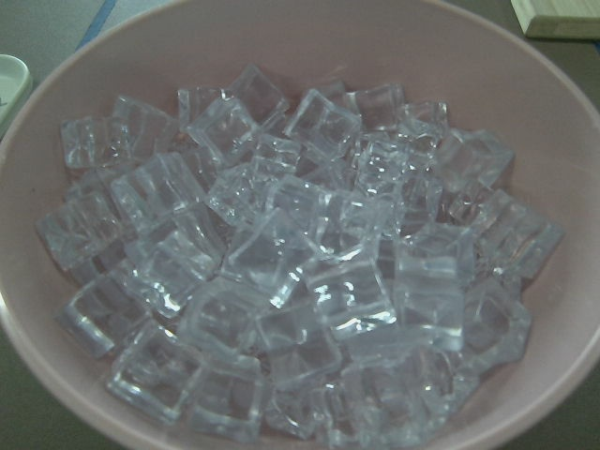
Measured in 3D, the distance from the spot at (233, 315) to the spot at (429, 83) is 0.145 metres.
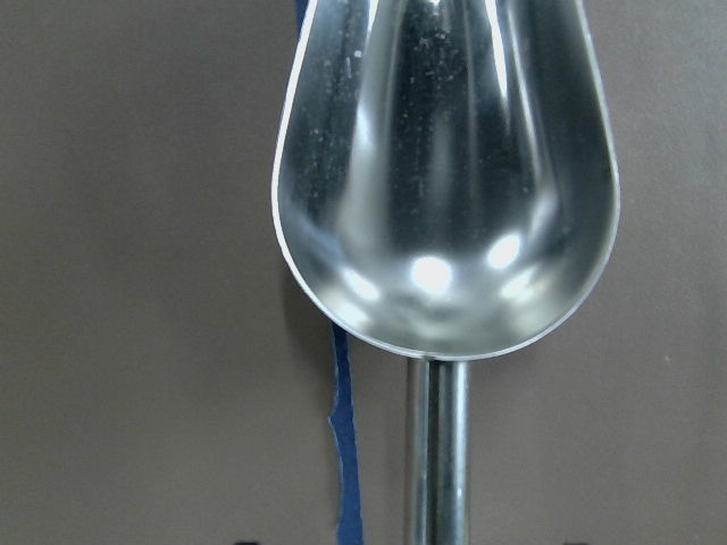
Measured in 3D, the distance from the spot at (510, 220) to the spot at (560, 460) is 0.095 metres.
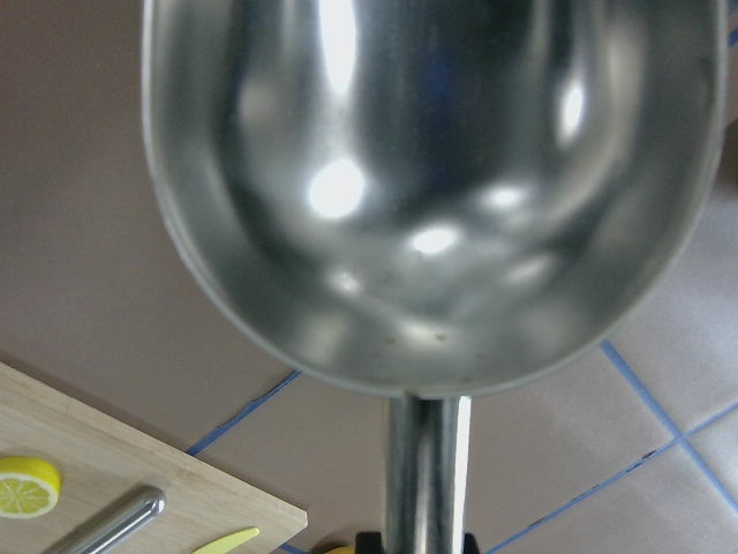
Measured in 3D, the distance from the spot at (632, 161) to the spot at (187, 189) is 0.104 metres.
